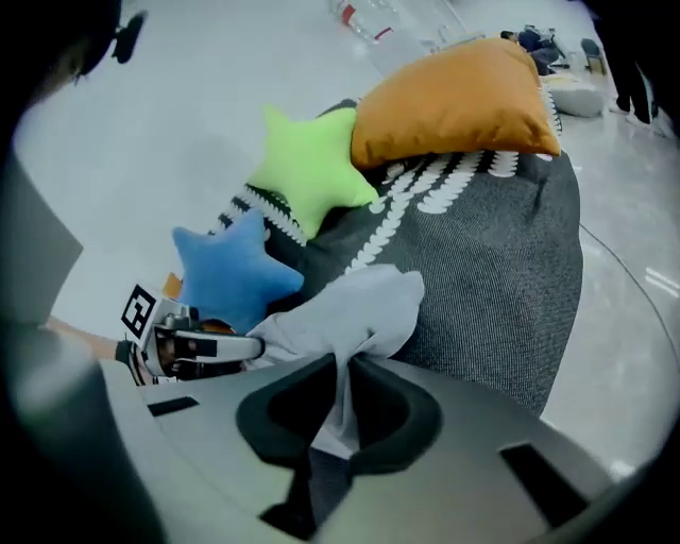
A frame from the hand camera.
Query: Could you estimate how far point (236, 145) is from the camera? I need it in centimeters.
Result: 40.6 centimeters
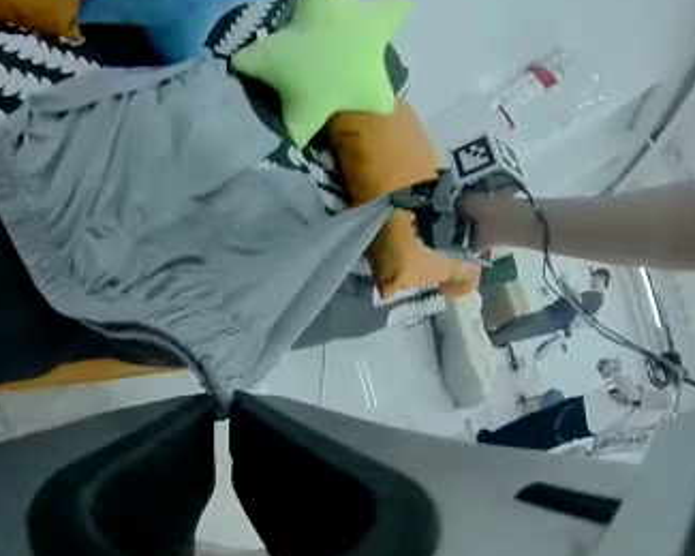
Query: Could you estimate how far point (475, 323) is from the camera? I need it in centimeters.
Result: 279.5 centimeters
